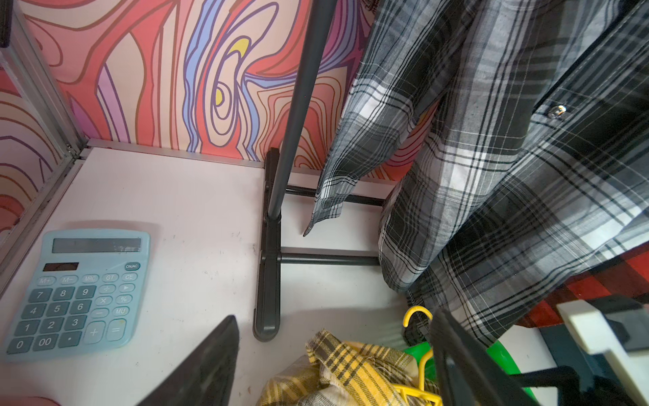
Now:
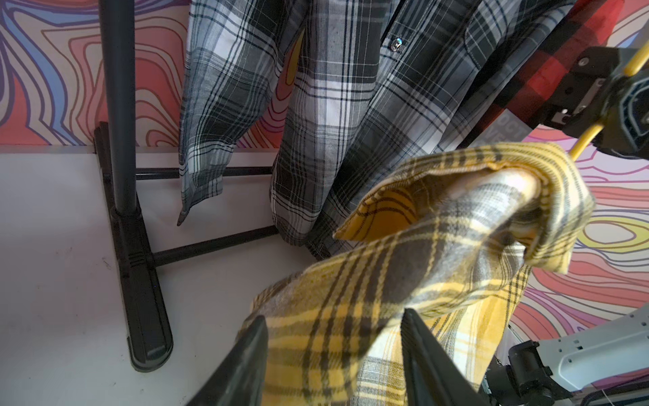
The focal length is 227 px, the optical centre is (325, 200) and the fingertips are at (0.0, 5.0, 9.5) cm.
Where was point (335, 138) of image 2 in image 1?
[456, 202]
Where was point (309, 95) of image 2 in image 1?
[436, 158]
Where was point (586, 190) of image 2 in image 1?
out of view
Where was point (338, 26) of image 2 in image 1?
[480, 101]
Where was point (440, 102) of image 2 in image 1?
[621, 183]
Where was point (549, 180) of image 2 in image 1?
out of view
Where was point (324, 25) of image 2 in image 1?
[464, 100]
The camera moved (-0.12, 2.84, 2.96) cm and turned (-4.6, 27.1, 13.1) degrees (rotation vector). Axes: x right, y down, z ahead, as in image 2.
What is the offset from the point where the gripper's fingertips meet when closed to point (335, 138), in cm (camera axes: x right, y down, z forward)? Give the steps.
Match in image 1: (456, 202)
Lens distortion: small, but non-square pixels can throw off triangulation
Depth by eye ≈ 27.3 cm
Right of the camera ≈ 1.1 cm
Down from the camera ≈ -6.9 cm
Offset = (right, down, depth) - fingertips = (1.1, -6.9, 27.3) - (0.0, 5.0, 9.5) = (1.1, -11.9, 17.8) cm
Would the fingertips close on that exact spot? no
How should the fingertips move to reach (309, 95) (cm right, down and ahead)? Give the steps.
Match in image 1: (436, 158)
Lens distortion: small, but non-square pixels can throw off triangulation
Depth by eye ≈ 25.4 cm
Right of the camera ≈ -1.8 cm
Down from the camera ≈ -10.9 cm
Offset = (right, down, depth) - fingertips = (-1.8, -10.9, 25.4) - (0.0, 5.0, 9.5) = (-1.8, -15.9, 15.9) cm
Would the fingertips close on that exact spot? no
